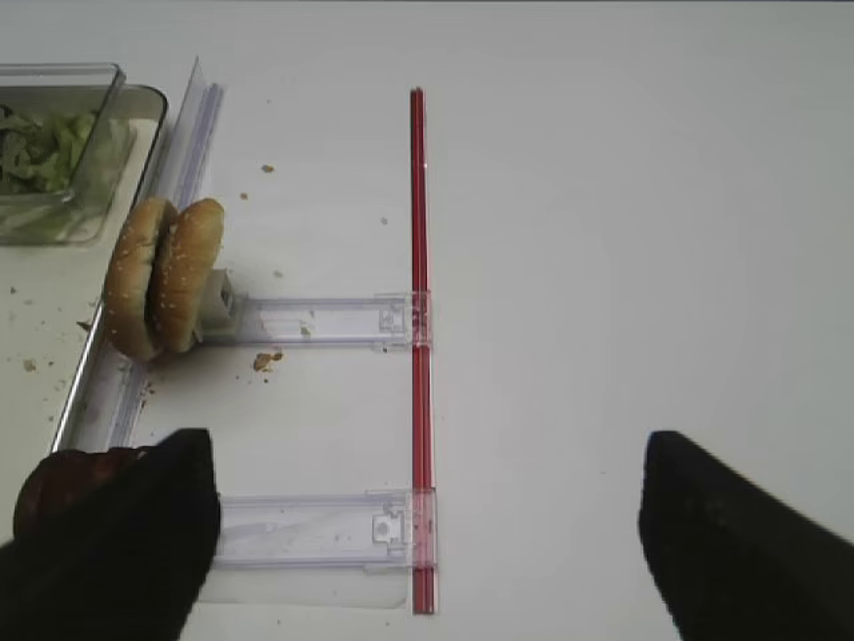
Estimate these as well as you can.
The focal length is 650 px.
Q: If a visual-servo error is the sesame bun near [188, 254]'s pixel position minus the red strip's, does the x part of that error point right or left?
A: left
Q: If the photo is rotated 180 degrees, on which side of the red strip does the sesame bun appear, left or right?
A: right
